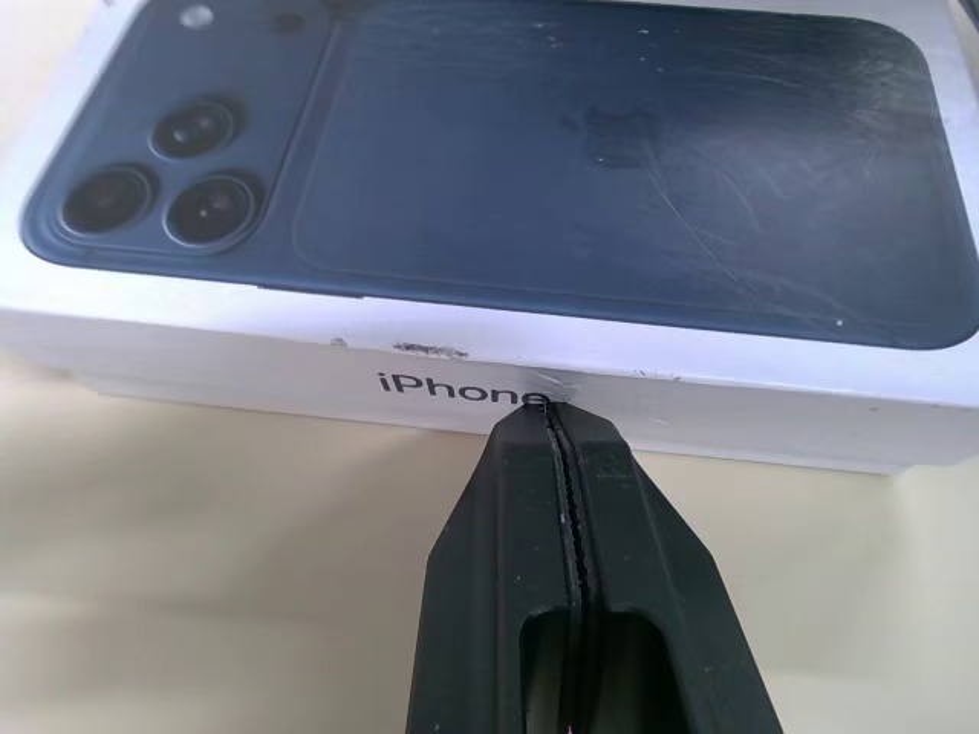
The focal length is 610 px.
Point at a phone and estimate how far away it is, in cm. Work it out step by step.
Location: (739, 172)
Edge pixels: (83, 108), (960, 191)
Size in pixels = sqrt((960 - 83)^2 + (191 - 108)^2) = 881 px
Actual size ≈ 15.3 cm
Depth = focal length * actual size / size in pixels = 610 * 15.3 / 881 = 10.6 cm
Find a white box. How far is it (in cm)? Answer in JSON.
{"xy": [759, 398], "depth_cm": 8.8}
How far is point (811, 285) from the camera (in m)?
0.090
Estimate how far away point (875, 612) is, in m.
0.105
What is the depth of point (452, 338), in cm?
8.8
